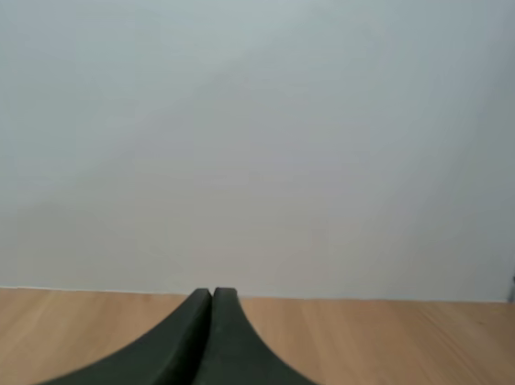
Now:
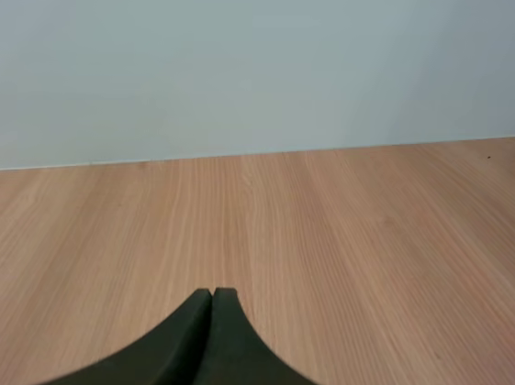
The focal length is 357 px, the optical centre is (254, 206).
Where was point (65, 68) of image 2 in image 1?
[98, 205]
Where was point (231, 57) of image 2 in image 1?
[245, 211]
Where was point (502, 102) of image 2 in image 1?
[486, 270]
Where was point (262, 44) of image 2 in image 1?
[272, 203]
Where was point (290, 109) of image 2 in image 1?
[293, 259]
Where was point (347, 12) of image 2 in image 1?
[347, 186]
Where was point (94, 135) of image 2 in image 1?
[108, 263]
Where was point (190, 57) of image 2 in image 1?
[209, 207]
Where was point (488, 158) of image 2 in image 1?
[478, 324]
